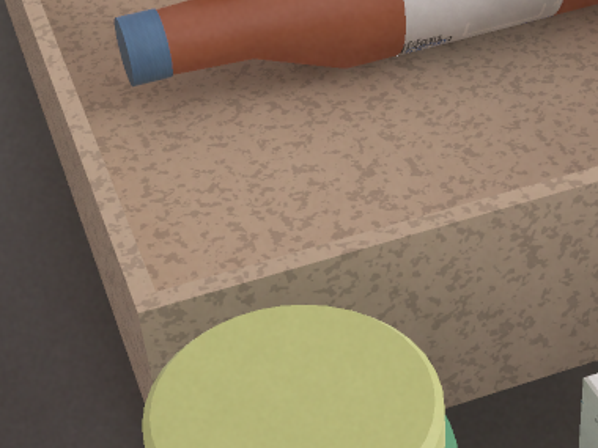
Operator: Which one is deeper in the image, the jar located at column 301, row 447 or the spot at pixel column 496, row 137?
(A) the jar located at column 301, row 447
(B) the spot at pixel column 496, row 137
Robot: (B)
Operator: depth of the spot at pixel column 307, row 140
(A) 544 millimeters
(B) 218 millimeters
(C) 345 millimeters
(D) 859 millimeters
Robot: (A)
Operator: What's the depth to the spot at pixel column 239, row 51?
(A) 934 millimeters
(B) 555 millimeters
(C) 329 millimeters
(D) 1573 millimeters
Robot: (B)
